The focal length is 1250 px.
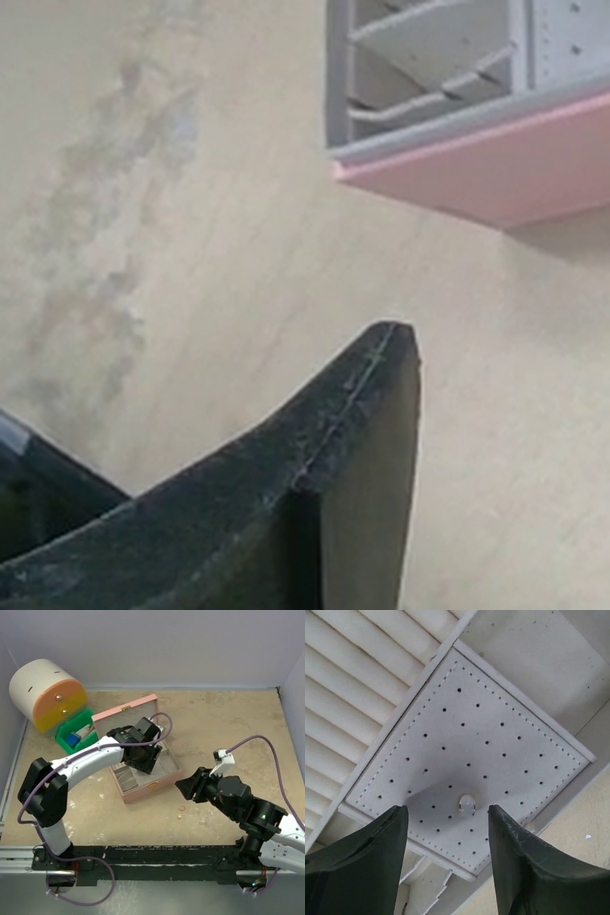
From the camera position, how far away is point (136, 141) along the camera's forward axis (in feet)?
1.901

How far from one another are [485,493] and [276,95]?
7.69 inches

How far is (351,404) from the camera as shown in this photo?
114mm

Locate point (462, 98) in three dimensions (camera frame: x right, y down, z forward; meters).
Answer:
(0.043, -0.056, 0.337)

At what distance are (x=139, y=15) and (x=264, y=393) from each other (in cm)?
20.8

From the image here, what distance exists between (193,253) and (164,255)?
20 mm

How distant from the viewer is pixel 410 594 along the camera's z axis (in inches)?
16.62

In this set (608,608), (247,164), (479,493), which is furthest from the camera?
(247,164)

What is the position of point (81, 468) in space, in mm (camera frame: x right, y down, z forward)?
(-91, 69, 568)

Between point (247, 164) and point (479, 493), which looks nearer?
point (479, 493)

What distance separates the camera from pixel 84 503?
55.3 centimetres

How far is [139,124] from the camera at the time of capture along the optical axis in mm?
582

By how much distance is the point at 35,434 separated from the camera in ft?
1.964

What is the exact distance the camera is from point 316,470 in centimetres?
10.0

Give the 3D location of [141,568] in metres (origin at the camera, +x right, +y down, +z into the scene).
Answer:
(-0.009, 0.016, 0.080)

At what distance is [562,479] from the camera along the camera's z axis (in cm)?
38.3

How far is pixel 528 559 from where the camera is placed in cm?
38.8

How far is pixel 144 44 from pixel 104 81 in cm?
3.1

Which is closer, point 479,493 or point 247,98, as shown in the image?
point 479,493

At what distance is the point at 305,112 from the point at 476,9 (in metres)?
0.163

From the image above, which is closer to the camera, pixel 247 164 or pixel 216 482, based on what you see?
pixel 216 482

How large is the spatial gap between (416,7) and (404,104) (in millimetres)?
30

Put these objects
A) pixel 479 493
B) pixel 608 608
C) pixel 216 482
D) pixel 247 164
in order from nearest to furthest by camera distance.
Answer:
pixel 216 482 < pixel 608 608 < pixel 479 493 < pixel 247 164
